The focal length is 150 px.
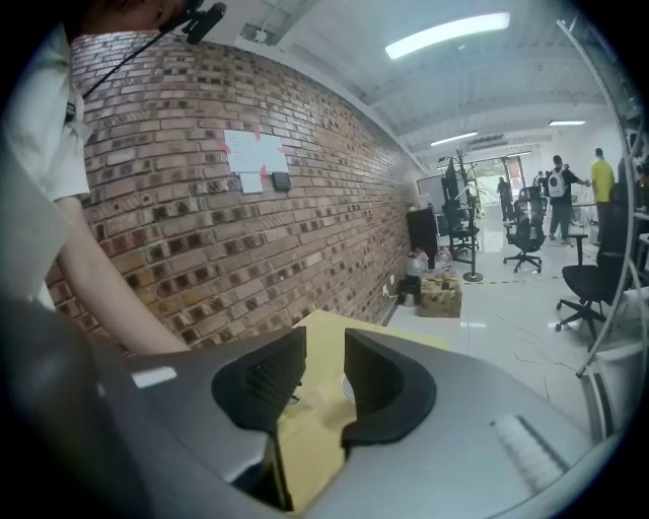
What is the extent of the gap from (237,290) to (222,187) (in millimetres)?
405

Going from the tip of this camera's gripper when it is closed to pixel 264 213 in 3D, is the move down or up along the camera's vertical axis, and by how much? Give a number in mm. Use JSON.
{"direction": "up", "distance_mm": 229}

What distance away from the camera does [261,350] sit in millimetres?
73

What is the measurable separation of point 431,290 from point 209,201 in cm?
180.5

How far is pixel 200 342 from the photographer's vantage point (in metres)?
0.410

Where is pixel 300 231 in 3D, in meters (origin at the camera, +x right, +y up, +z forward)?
(-0.124, 0.113, 0.768)

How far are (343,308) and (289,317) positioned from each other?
1.371 ft

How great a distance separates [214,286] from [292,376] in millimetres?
538

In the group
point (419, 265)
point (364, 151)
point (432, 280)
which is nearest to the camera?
point (364, 151)

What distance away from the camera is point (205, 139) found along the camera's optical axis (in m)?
0.430

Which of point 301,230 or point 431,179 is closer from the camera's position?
point 301,230

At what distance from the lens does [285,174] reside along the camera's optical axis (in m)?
0.697

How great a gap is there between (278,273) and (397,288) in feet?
5.112

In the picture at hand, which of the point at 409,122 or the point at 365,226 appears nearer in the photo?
the point at 365,226

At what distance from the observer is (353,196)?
45.06 inches

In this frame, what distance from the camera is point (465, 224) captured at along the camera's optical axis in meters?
2.029

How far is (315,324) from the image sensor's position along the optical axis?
2.179 feet

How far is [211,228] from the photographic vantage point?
0.474m

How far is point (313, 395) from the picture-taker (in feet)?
1.078

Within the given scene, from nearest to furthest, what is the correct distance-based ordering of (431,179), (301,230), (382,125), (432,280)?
(301,230)
(432,280)
(382,125)
(431,179)

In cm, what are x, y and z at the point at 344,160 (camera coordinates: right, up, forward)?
(15.1, 73.3, 109.3)

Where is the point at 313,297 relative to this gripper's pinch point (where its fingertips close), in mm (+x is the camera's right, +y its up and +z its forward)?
(-53, -183, 700)

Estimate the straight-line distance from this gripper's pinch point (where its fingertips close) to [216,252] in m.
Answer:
0.542

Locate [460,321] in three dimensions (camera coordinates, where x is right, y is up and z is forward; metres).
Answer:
(1.303, -0.654, 1.112)

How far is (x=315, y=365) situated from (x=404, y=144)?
4.469m

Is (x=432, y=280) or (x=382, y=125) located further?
(x=382, y=125)

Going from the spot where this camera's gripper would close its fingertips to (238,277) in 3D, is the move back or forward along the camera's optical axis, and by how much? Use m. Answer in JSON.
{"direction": "forward", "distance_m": 0.434}
